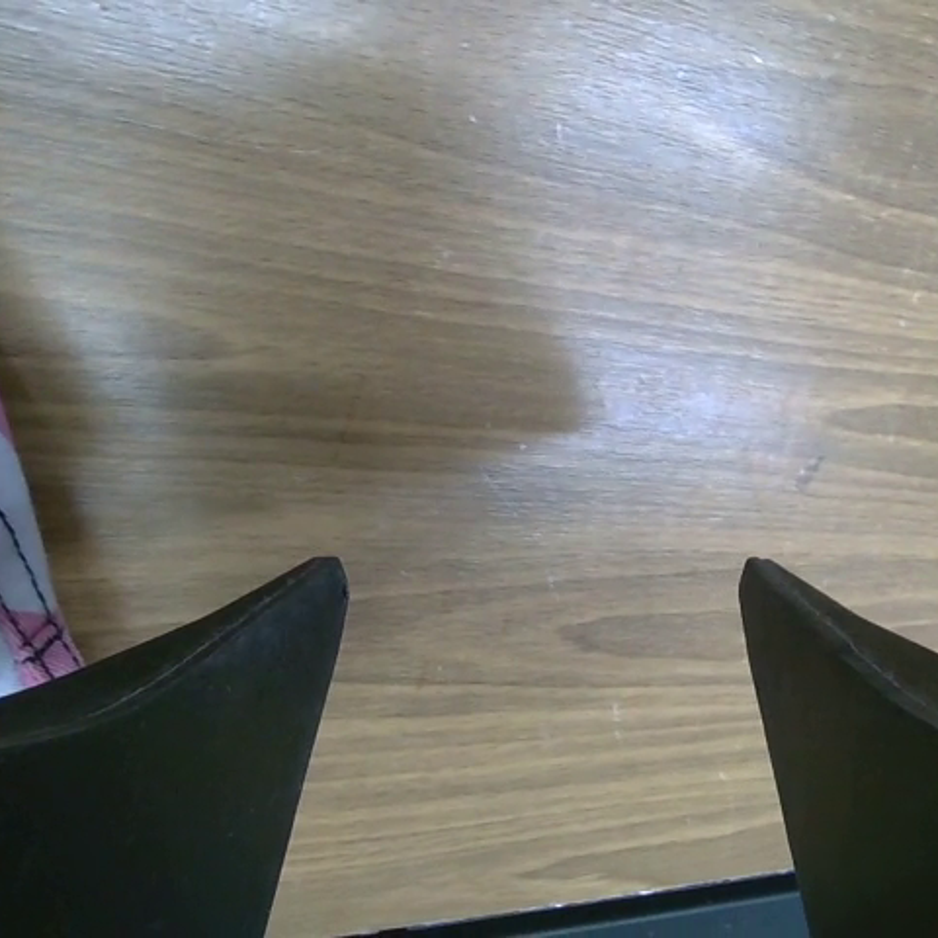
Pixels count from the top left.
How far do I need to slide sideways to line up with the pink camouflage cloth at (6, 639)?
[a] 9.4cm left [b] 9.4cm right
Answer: [a]
